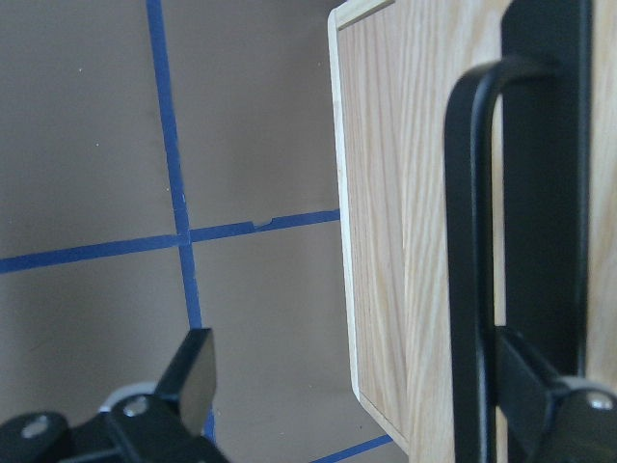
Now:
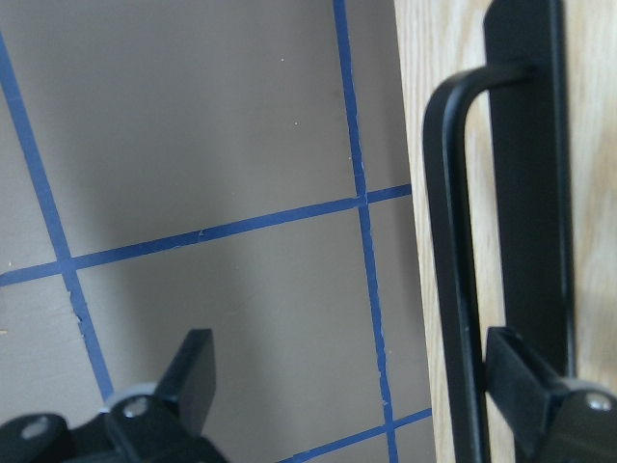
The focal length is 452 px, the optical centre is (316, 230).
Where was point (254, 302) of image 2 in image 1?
[39, 354]
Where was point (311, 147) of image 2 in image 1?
[118, 173]
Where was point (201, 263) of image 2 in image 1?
out of view
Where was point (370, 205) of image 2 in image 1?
[194, 245]
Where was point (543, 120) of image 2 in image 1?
moved
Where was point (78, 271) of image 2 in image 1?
out of view
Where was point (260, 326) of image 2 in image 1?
[47, 383]
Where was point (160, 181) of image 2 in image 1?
out of view
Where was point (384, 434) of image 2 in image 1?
out of view
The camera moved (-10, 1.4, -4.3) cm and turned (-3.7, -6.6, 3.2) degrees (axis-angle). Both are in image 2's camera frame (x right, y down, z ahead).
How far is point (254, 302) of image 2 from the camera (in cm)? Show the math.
In image 1: (39, 354)
Lens distortion: small
With the camera's turn undone = (39, 354) rotated by (3.7, 6.6, -3.2) degrees = (116, 329)
Shift in x = 116 - 254 = -138 px
Pixels from centre = 116 - 316 = -200 px
Depth = (focal length * move right - pixels from centre * move ahead) / shift = (452 * (-10) - (-200) * (-4.3)) / (-138) = (-4520 - 860) / (-138) = -5380 / (-138) = 39.0 cm
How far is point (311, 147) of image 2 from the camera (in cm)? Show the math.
In image 1: (118, 173)
Lens distortion: small
With the camera's turn undone = (118, 173) rotated by (3.7, 6.6, -3.2) degrees = (172, 156)
Shift in x = 172 - 311 = -139 px
Pixels from centre = 172 - 316 = -144 px
Depth = (focal length * move right - pixels from centre * move ahead) / shift = (452 * (-10) - (-144) * (-4.3)) / (-139) = (-4520 - 619.2) / (-139) = -5139.2 / (-139) = 37.0 cm
